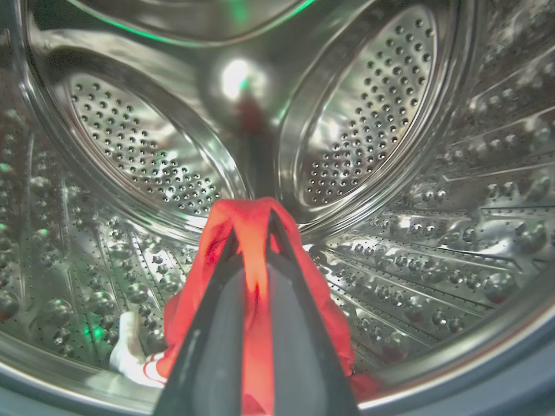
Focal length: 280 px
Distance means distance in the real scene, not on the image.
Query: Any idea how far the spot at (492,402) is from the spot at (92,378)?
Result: about 24.2 centimetres
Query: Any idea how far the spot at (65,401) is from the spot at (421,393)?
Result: about 21.7 centimetres
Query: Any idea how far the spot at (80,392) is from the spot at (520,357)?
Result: about 25.4 centimetres
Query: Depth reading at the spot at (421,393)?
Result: about 17.3 centimetres
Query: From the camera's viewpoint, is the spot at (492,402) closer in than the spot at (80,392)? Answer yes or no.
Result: yes
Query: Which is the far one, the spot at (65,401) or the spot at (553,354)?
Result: the spot at (65,401)
